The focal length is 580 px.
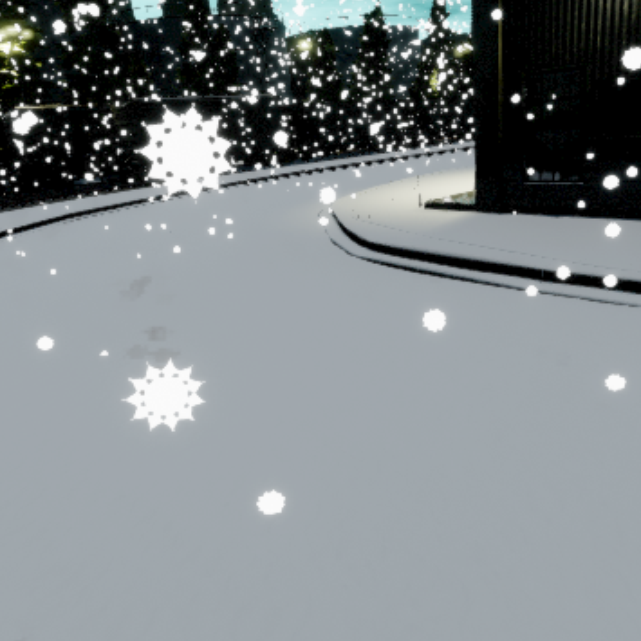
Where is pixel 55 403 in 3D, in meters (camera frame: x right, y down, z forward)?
(-2.87, 0.90, 6.55)

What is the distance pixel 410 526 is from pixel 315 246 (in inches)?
405

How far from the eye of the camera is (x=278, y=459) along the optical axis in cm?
492

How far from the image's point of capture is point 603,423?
481cm

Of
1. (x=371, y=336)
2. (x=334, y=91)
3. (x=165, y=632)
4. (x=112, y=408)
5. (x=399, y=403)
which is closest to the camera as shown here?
(x=165, y=632)

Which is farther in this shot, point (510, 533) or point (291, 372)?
point (291, 372)

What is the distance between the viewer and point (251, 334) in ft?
26.4

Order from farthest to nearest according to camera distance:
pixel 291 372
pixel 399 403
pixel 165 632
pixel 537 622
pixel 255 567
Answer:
pixel 291 372 > pixel 399 403 > pixel 255 567 > pixel 165 632 > pixel 537 622

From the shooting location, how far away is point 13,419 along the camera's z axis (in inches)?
247

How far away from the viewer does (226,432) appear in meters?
5.46

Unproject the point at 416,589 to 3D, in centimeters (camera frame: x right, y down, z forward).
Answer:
(57, 158, 338)

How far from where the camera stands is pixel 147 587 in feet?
12.1

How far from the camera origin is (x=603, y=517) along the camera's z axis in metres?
3.73

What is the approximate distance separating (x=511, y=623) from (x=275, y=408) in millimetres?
3208

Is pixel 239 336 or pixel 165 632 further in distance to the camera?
pixel 239 336

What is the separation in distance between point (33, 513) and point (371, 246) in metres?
8.80

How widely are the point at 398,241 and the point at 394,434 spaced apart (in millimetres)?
7280

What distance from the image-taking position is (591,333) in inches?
267

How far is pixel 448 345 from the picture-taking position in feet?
22.6

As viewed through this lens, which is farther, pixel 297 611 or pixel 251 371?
pixel 251 371

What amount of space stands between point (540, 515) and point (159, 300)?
7.94 metres

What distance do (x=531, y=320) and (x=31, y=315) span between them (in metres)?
8.20

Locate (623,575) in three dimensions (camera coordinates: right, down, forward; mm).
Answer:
(1765, 1475, 3253)
